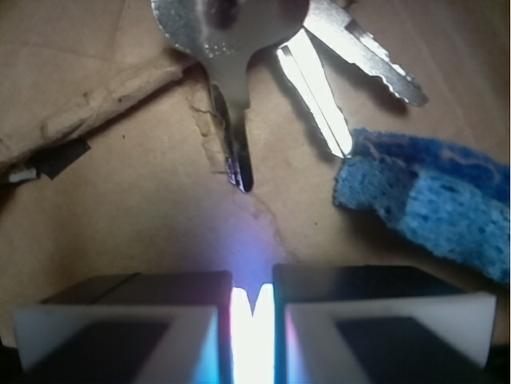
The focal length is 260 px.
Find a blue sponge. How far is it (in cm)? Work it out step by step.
Position in the image: (437, 191)
Edges: (416, 242), (457, 145)
Span in the image = sqrt((457 - 416)^2 + (242 - 145)^2) = 105 px
Real span ≈ 1.8 cm
Distance = focal length * real span / span in the image = 260 * 1.8 / 105 = 4.5 cm
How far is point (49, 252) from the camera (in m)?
0.06
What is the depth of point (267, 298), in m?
0.07
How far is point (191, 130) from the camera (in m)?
0.06
